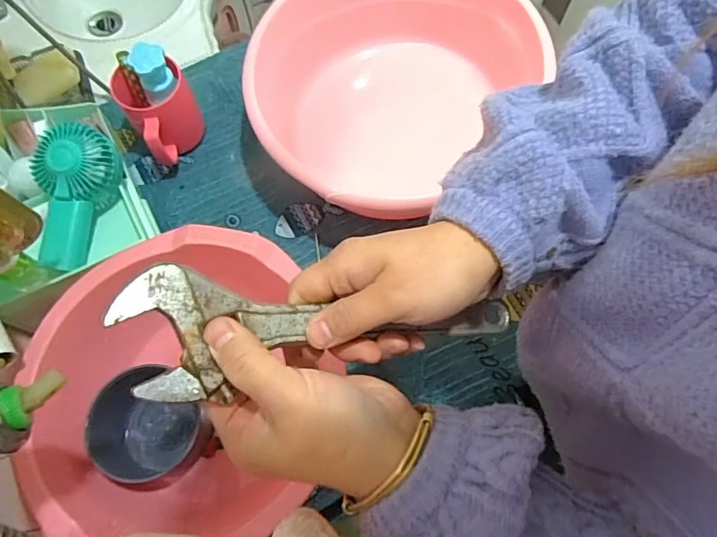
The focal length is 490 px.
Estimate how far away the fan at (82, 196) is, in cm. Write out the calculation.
Edges: (66, 122), (78, 268)
Actual span ≈ 14.4 cm
Span in pixels = √((78 − 66)² + (268 − 122)²) = 146 px
Distance = focal length × actual span / span in pixels = 490 × 14.4 / 146 = 48.3 cm
